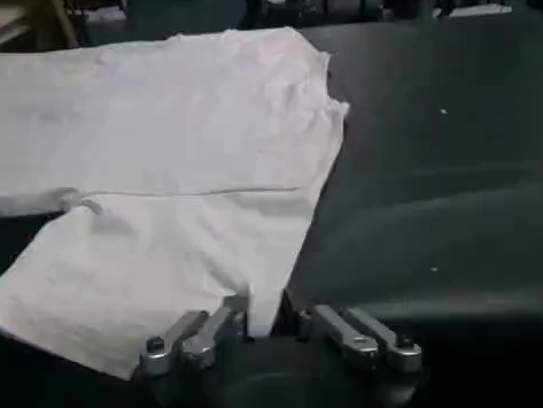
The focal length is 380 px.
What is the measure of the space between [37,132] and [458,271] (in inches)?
16.77

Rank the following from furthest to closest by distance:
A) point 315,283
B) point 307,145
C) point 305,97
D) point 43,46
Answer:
point 43,46 → point 305,97 → point 307,145 → point 315,283

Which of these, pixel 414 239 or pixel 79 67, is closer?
pixel 414 239

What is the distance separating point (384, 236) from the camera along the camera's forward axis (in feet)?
0.881

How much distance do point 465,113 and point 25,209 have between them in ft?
1.410

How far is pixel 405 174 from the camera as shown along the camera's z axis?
321 mm

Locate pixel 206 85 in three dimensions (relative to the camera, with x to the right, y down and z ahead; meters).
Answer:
(-0.083, -0.149, 0.470)

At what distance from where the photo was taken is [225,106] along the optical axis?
0.423 metres

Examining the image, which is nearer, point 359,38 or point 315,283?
point 315,283

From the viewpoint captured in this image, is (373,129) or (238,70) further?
(238,70)

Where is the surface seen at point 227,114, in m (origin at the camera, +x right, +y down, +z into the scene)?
(-0.048, -0.097, 0.408)

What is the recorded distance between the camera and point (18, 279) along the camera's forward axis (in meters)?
0.225

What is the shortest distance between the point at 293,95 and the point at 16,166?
0.972ft

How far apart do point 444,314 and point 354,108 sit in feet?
0.823

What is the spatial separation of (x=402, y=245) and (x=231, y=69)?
34.9 cm

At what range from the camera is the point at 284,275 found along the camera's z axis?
242 mm

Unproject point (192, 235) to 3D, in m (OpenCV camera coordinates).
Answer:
(-0.057, 0.022, 0.265)

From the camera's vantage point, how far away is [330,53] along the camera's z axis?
1.746 feet

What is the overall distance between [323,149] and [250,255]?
0.137m

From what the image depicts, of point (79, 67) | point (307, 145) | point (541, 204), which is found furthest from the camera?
point (79, 67)

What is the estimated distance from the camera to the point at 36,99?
46.2cm

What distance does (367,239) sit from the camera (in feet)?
0.877

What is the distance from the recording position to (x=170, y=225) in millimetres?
272
